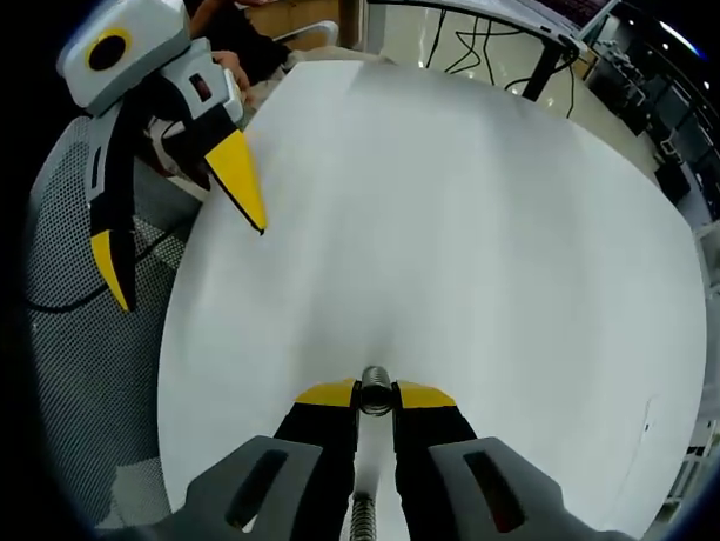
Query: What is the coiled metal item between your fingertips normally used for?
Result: Storing energy or cushioning movement.
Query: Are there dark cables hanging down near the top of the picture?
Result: Yes, there are.
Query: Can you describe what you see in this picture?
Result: Your yellow-tipped gripper holds a metal spring over a mostly bare white table, with another similar gripper at the upper left and a room with cables and equipment behind.
Query: Which is the far one, pixel x=179, y=392 or the held spring at x=374, y=389?
Result: Pixel x=179, y=392
